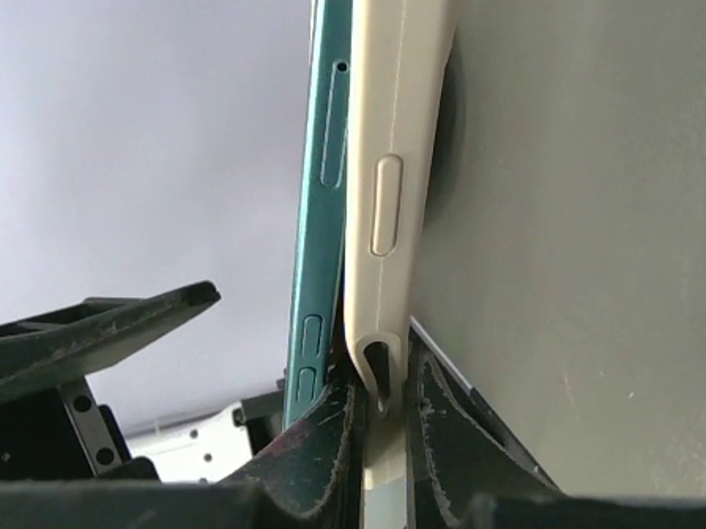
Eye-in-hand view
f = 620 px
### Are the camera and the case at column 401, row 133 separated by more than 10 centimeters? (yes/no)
No

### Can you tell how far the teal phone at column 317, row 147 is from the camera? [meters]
Around 0.104 meters.

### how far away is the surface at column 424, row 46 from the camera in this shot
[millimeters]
Depth: 75 millimeters.

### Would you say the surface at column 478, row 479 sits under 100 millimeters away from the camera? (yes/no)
Yes

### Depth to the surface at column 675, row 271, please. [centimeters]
The surface at column 675, row 271 sits about 25.7 centimeters away.

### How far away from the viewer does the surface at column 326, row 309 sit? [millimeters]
118 millimeters or so.

